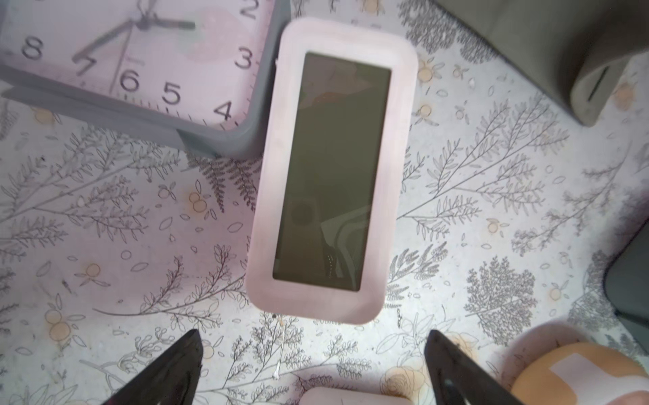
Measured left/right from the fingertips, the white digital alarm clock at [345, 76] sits 0.014 m to the right.
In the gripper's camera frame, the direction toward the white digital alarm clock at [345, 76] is up.
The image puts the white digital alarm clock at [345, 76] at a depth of 0.111 m.
